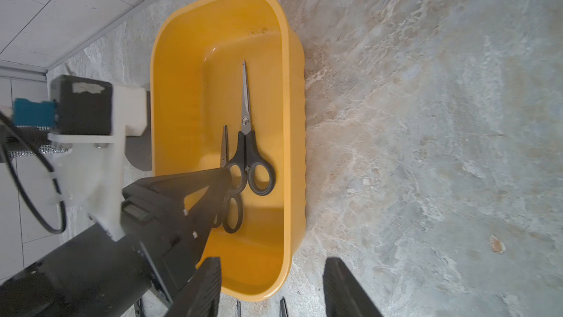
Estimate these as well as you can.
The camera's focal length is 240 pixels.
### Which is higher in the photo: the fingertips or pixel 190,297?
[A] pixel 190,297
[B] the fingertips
B

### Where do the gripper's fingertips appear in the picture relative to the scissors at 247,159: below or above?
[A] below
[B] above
A

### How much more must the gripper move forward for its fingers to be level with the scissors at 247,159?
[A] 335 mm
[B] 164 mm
B

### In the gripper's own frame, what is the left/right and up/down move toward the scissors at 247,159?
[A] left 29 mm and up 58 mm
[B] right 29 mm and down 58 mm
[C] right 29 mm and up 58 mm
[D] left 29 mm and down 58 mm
D

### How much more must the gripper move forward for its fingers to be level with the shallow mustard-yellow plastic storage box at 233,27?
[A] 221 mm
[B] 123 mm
A

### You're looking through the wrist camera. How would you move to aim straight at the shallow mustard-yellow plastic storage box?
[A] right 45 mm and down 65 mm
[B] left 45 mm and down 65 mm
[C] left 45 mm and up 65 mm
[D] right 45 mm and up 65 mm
C

